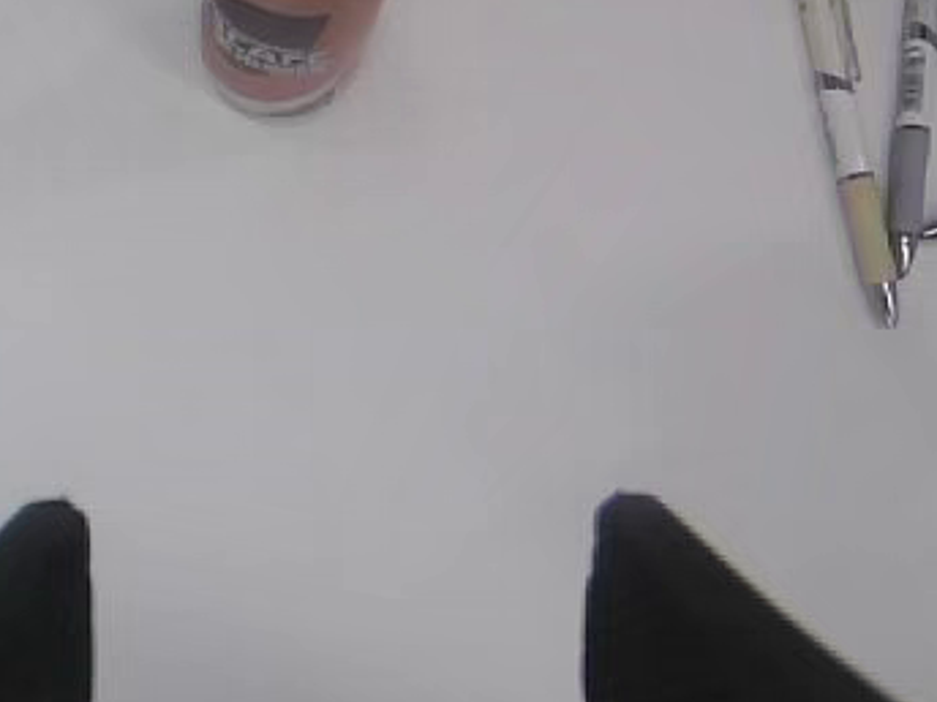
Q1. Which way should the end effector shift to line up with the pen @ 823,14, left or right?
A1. Right

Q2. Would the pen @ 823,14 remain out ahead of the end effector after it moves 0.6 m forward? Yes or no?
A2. No

